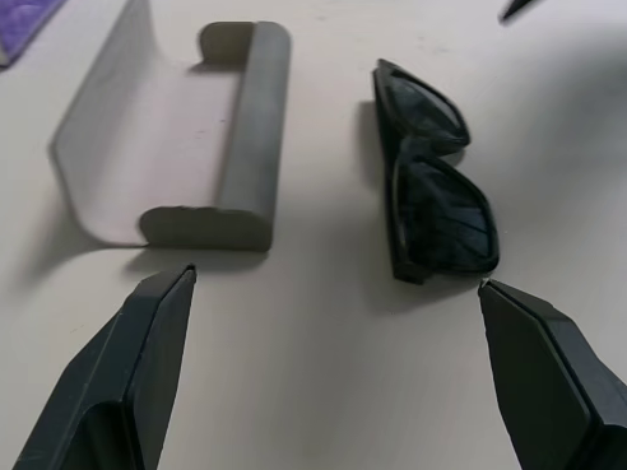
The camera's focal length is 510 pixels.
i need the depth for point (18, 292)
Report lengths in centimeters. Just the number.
21.9

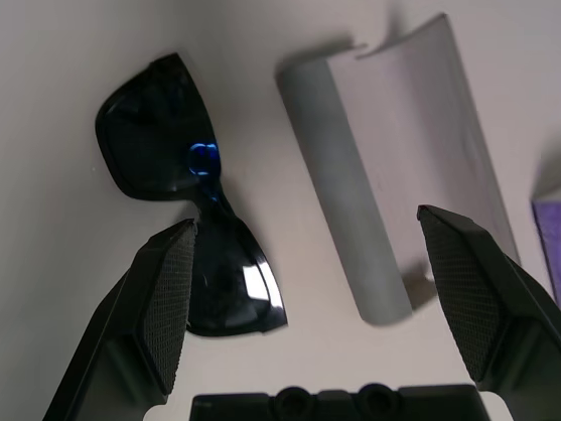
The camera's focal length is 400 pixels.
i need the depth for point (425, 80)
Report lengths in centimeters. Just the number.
26.0

